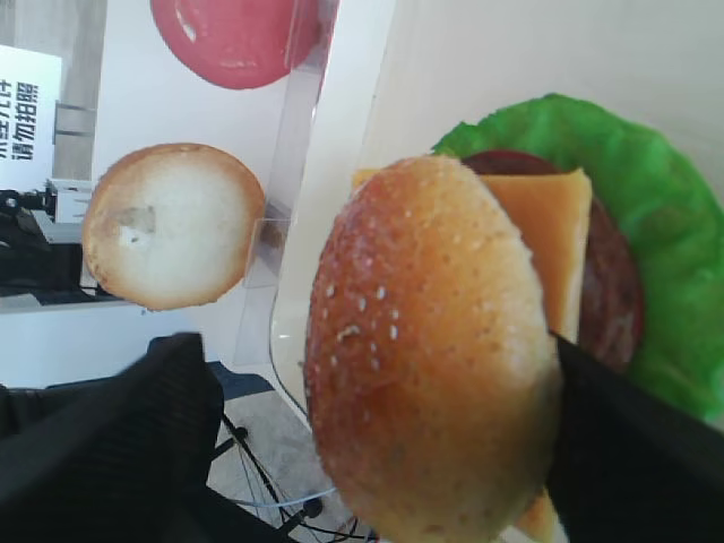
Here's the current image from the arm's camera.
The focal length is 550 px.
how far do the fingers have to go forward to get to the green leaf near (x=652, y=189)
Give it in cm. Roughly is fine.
3 centimeters
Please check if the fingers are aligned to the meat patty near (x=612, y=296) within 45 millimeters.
Nope
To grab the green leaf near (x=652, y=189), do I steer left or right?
Right
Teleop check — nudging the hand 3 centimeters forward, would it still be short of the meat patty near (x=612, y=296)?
Nope
